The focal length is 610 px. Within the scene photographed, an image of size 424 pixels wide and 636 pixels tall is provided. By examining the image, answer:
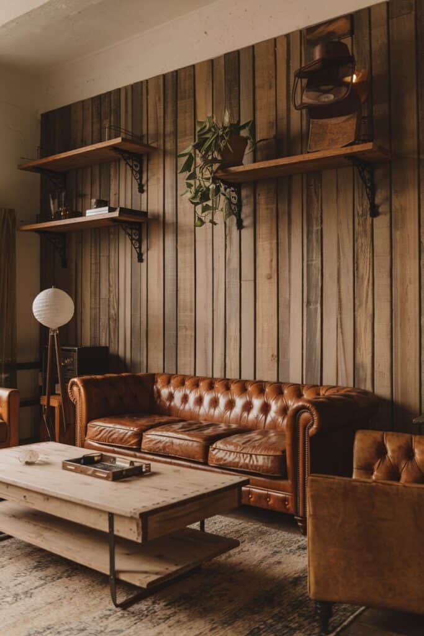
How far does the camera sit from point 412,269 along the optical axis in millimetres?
3740

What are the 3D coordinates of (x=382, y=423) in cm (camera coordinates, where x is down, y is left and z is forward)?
(66, -107, 383)

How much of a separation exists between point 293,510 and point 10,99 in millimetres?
4685

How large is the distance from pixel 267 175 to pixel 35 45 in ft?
8.72

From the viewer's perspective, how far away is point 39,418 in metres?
5.84

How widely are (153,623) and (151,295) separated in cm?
316

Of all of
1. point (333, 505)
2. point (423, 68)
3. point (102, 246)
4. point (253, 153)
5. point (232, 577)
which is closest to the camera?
point (333, 505)

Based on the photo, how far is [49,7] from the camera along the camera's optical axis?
14.8 feet

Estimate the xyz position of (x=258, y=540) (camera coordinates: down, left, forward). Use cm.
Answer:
(116, -24, 319)

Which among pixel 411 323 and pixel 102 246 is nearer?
pixel 411 323

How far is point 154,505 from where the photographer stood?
93.4 inches

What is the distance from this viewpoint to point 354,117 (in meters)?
3.75

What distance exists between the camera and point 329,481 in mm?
2107

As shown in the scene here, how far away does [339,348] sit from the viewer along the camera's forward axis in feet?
13.3

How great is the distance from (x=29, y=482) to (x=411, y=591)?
1644 mm

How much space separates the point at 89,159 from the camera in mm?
5457

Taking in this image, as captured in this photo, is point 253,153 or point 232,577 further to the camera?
point 253,153

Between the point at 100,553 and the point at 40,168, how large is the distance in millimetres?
4114

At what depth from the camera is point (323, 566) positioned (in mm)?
2115

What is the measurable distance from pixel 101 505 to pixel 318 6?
3.56 meters

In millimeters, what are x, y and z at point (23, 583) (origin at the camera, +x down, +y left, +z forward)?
(1152, 816, 2652)

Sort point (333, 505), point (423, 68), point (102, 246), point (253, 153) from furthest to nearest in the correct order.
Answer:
point (102, 246) → point (253, 153) → point (423, 68) → point (333, 505)

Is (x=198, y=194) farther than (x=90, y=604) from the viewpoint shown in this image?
Yes
